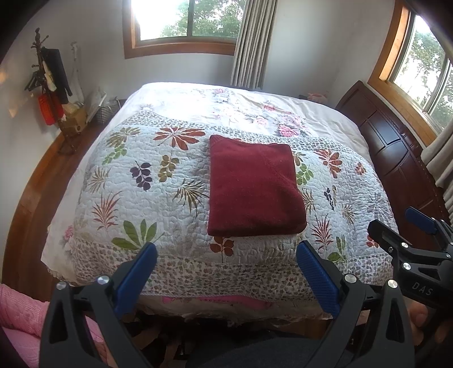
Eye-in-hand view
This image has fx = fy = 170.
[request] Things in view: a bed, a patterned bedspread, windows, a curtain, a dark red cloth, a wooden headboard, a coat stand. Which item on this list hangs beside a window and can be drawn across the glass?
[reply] Curtain
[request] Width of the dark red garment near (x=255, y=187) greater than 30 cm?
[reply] no
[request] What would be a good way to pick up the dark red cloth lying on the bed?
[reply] Pinch an edge and lift gently
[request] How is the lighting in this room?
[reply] Daylight from the windows lights the room well, though the bottom edge is darker.
